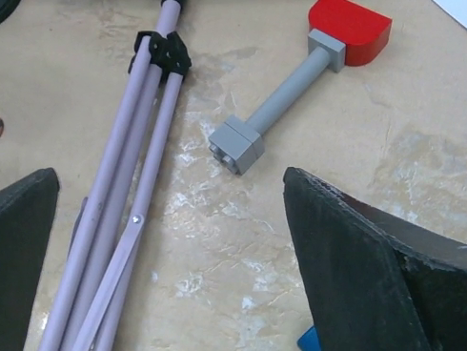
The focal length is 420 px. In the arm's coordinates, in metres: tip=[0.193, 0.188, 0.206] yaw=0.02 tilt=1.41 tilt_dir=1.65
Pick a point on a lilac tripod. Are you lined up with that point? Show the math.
Lilac tripod: pixel (95, 278)
Spot straight below the gripper: (253, 303)
Offset right in the image ≈ -0.110 m
Offset up in the image ≈ 0.017 m
Image right, in the arm's axes = (cos(yaw), sin(yaw)) = (cos(0.02), sin(0.02)) = (1.000, 0.020)
Image up, in the arm's axes = (-sin(yaw), cos(yaw)) = (-0.020, 1.000)
Move = offset right × image right + offset up × image up = -0.110 × (1.000, 0.020) + 0.017 × (-0.020, 1.000) = (-0.110, 0.015) m
New position = tip + move = (0.193, 0.188) + (-0.110, 0.015) = (0.083, 0.203) m
Length of the move = √((-0.110)² + 0.015²) = 0.111 m
Lined up (within 0.02 m)? 0.111 ≥ 0.02, so no
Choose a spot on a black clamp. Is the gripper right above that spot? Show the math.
Black clamp: pixel (166, 46)
Spot straight below the gripper: (253, 303)
Offset right in the image ≈ -0.046 m
Offset up in the image ≈ 0.211 m
Image right, in the arm's axes = (cos(yaw), sin(yaw)) = (cos(0.02), sin(0.02)) = (1.000, 0.020)
Image up, in the arm's axes = (-sin(yaw), cos(yaw)) = (-0.020, 1.000)
Move = offset right × image right + offset up × image up = -0.046 × (1.000, 0.020) + 0.211 × (-0.020, 1.000) = (-0.050, 0.210) m
New position = tip + move = (0.193, 0.188) + (-0.050, 0.210) = (0.143, 0.398) m
Length of the move = √((-0.050)² + 0.210²) = 0.216 m
Lined up (within 0.02 m)? 0.216 ≥ 0.02, so no
